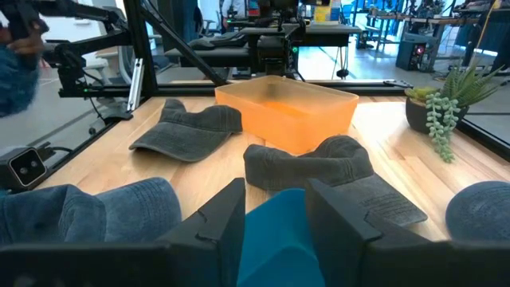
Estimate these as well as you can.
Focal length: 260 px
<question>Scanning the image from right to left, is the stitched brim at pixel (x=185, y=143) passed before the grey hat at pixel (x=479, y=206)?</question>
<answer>No.</answer>
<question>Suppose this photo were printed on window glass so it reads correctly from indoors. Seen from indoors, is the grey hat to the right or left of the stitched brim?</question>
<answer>Right.</answer>
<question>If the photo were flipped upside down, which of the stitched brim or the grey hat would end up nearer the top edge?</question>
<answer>The grey hat.</answer>
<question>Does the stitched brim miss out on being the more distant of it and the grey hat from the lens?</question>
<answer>No.</answer>
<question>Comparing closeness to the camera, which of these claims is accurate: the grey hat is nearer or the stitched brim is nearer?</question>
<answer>The grey hat is nearer.</answer>
